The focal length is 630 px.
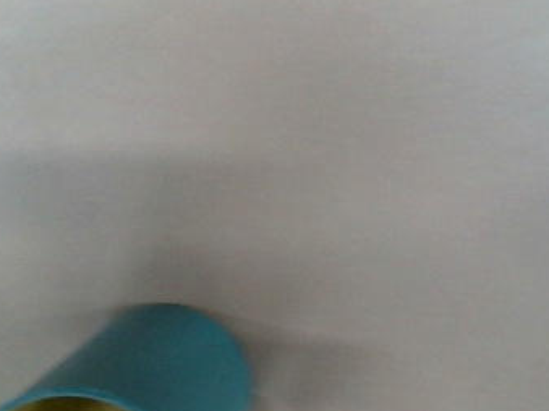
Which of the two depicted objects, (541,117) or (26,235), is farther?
(26,235)

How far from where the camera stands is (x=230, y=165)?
0.272m

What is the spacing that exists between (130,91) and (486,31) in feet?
0.486

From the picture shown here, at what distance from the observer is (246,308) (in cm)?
28.1

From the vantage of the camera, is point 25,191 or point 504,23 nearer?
point 504,23

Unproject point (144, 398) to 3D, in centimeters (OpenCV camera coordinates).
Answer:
(-4.1, 6.2, 19.7)

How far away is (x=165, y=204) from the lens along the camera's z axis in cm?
27.7

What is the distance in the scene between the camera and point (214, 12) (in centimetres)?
26.3

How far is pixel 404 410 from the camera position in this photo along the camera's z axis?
27.8 cm

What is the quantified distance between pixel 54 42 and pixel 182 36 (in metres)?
0.054

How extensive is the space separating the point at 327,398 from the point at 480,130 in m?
0.137

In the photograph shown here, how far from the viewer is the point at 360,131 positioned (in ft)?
0.866

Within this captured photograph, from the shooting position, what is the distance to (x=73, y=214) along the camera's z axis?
28.3cm

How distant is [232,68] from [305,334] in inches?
4.69

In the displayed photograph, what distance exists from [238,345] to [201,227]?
56mm

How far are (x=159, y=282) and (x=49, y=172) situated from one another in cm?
6.7

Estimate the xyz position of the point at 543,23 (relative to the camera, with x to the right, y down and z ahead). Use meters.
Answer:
(0.107, -0.072, 0.248)

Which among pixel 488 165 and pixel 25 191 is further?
pixel 25 191

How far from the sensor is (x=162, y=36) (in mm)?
267

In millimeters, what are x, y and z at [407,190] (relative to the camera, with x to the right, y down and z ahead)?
(56, -6, 265)

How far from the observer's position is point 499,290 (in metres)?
0.265
